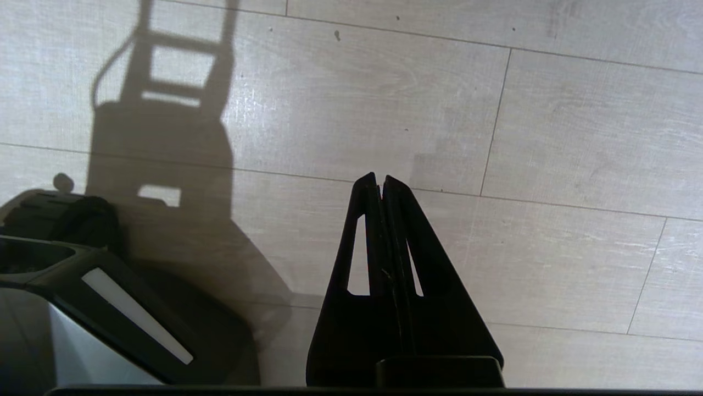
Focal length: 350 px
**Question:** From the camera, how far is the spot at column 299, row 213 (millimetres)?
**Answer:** ~501 millimetres.

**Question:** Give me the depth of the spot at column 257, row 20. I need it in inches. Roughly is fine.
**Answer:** ~17 inches.

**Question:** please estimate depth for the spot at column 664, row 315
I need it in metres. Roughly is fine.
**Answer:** ~0.56 metres.

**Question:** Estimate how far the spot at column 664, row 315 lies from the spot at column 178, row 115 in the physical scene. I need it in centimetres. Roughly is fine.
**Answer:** ~79 centimetres.

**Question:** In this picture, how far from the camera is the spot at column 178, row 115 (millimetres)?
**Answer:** ~464 millimetres.

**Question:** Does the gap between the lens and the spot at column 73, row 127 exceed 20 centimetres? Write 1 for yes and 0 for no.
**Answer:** 1

